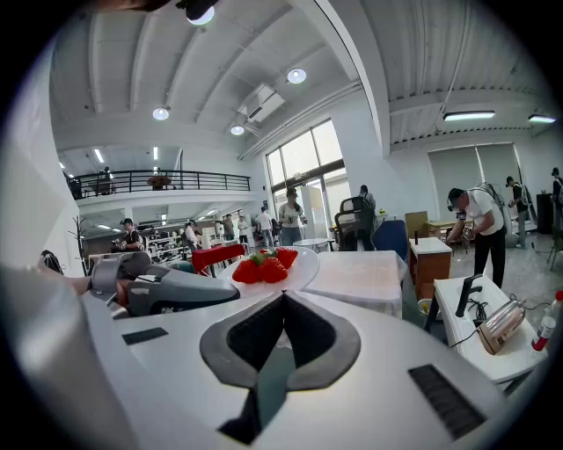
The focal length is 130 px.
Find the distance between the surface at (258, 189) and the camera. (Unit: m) Somewhere near 6.100 meters.
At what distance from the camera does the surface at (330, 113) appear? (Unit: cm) Somewhere near 367.1 centimeters.
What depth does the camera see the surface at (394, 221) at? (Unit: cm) The depth is 119.0 centimeters.
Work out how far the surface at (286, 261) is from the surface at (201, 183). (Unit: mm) It's about 6113 millimeters.
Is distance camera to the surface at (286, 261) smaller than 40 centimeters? Yes.
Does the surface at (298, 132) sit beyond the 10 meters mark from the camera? No.
